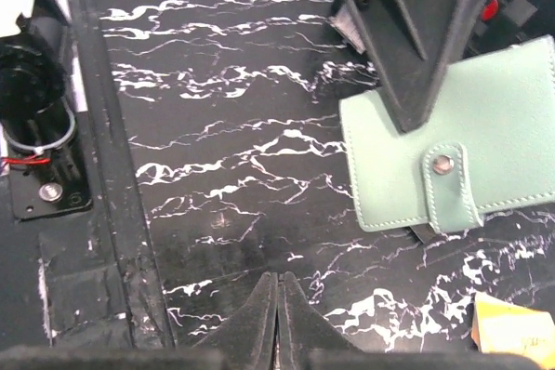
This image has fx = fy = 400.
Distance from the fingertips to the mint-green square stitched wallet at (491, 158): 11.9 cm.
